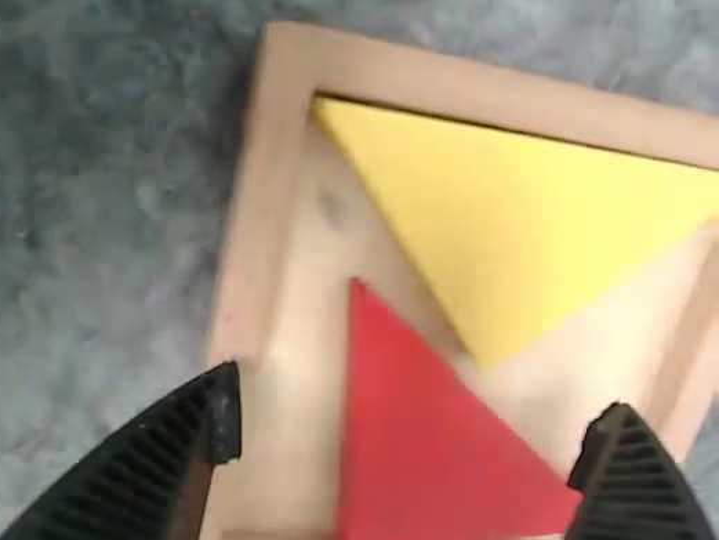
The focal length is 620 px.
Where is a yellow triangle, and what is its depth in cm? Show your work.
Position in the image: (518, 224)
Edge pixels: (478, 361), (521, 136)
Span in pixels = sqrt((521 - 478)**2 + (361 - 136)**2) = 229 px
True span ~ 5.0 cm
Depth = focal length * true span / span in pixels = 620 * 5.0 / 229 = 13.5 cm
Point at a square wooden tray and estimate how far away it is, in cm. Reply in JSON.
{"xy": [307, 229], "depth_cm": 12.8}
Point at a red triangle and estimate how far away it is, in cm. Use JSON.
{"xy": [438, 475], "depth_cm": 14.7}
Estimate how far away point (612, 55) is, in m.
0.13
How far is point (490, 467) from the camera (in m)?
0.15
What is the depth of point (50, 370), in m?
0.13
